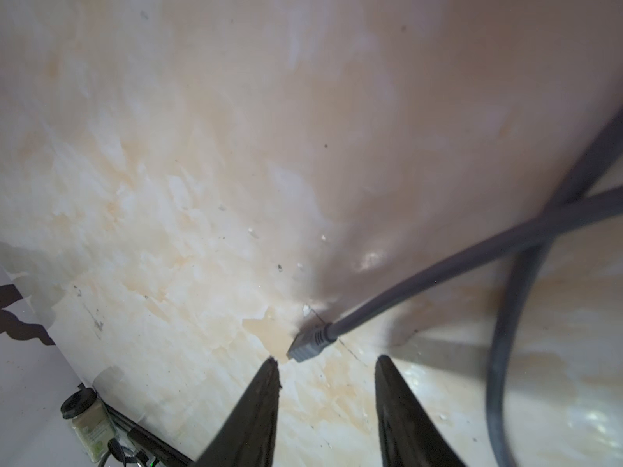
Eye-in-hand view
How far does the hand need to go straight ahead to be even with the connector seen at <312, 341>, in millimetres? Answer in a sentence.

The axial distance from the jaws to the connector seen at <312, 341> is 15 millimetres.

